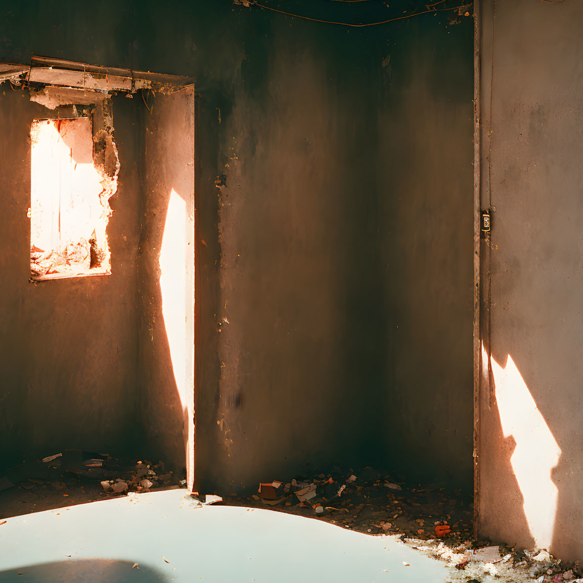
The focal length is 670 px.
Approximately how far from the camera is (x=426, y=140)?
4.15 meters

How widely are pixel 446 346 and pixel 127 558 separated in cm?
217

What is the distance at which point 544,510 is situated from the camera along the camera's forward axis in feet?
10.8

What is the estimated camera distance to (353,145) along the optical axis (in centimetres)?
439

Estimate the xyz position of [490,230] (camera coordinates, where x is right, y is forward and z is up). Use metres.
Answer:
(1.04, 3.43, 0.32)

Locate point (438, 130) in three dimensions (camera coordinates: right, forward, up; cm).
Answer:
(92, 408, 100)

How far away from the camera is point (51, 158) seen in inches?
179

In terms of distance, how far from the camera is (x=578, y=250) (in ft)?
10.3

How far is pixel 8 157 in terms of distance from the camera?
4310mm

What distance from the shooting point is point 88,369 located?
186 inches

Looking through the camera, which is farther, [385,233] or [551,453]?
[385,233]

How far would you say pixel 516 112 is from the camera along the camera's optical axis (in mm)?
3284

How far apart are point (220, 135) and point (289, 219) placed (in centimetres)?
68

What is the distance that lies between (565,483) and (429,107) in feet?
7.61

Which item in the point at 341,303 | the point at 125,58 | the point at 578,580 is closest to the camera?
the point at 578,580

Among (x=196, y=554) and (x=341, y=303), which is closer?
(x=196, y=554)

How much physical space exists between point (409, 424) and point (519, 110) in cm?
215

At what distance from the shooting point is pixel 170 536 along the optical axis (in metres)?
3.64

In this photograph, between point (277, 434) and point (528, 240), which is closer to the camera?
point (528, 240)

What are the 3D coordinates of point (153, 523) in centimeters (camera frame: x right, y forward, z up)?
(-77, 379, -129)

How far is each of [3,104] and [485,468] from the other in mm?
3628

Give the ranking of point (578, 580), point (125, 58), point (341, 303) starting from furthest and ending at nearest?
point (341, 303), point (125, 58), point (578, 580)

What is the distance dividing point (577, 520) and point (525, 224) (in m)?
1.46
